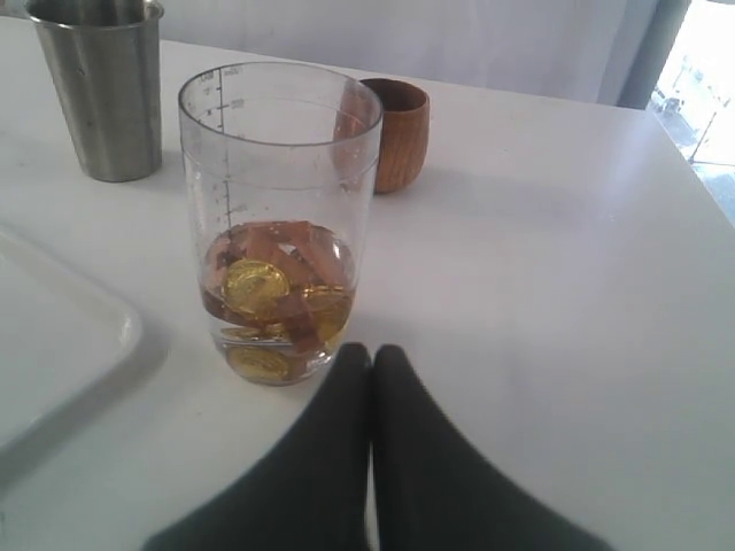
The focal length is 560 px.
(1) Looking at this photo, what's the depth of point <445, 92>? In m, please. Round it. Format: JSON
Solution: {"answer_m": 0.69}
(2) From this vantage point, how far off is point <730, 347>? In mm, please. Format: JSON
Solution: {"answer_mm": 377}
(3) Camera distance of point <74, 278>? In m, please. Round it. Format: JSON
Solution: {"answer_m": 0.35}
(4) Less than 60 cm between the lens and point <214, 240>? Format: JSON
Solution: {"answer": true}
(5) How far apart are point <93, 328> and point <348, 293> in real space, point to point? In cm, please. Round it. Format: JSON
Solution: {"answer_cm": 15}
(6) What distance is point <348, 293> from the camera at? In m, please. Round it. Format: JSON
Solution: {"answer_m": 0.29}
